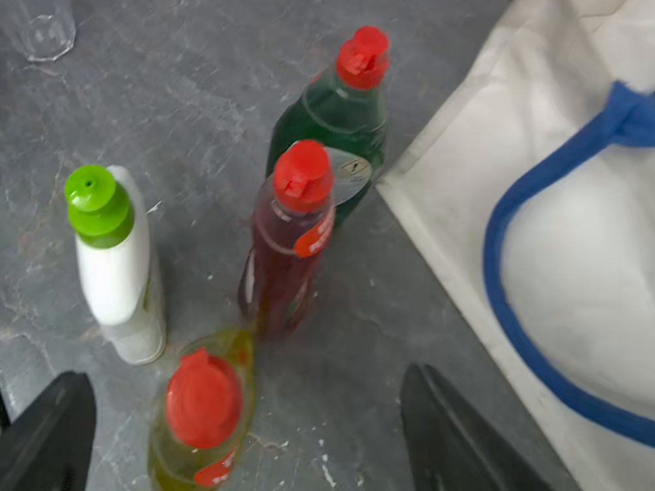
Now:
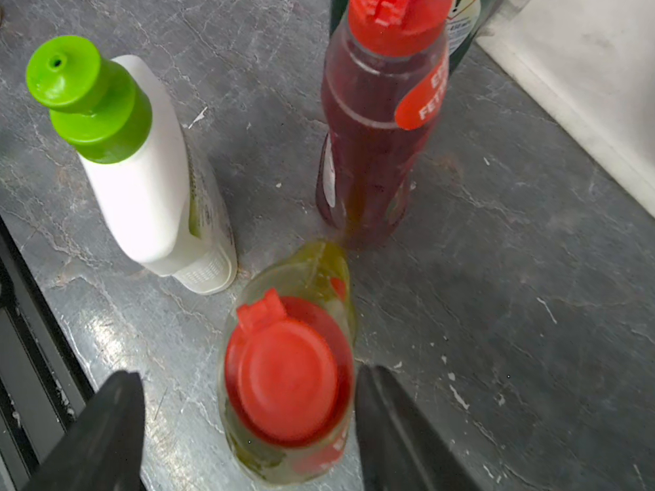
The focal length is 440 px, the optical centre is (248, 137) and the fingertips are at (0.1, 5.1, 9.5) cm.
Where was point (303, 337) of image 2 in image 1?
[219, 377]
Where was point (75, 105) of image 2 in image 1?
[93, 211]
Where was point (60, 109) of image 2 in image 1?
[84, 212]
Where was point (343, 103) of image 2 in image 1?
[263, 232]
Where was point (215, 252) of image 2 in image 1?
[153, 327]
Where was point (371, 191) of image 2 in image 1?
[277, 294]
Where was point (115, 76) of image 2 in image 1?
[121, 194]
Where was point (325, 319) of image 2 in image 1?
[233, 375]
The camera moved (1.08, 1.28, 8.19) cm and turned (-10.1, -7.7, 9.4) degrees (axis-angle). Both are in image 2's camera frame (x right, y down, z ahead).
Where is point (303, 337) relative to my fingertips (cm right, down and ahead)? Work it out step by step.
In image 1: (219, 377)
Lens distortion: small, but non-square pixels can throw off triangulation
Depth ≈ 9.2 cm
Right of the camera ≈ 1.2 cm
Down from the camera ≈ 3.9 cm
From the fingertips = (right, down, depth) − fingertips = (1.2, 3.9, 9.2) − (0.1, 5.1, 9.5) = (1.1, -1.2, -0.3) cm
Between the fingers? maybe
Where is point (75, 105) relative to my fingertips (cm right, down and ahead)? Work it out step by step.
In image 1: (93, 211)
Lens distortion: small
Corrected for the turn = (93, 211) rotated by (10.1, 7.7, -9.4) degrees = (166, 150)
Parallax in x = 166 − 75 = 91 px
Pixels from centre = 166 − 248 = -82 px
Depth = (focal length × move right − pixels from centre × move ahead) ÷ parallax = (440 × 1.08 − (-82) × 8.19) ÷ 91 = (475.2 − (-671.58)) ÷ 91 = 1146.78 ÷ 91 = 12.6 cm
Right of the camera = (x − centre x) × depth ÷ focal length = (75 − 248) × 12.6 ÷ 440 = -5.0 cm
Down from the camera = (y − centre y) × depth ÷ focal length = (105 − 137) × 12.6 ÷ 440 = -0.9 cm
From the fingertips = (right, down, depth) − fingertips = (-5.0, -0.9, 12.6) − (0.1, 5.1, 9.5) = (-5.1, -6.0, 3.1) cm
Between the fingers? no
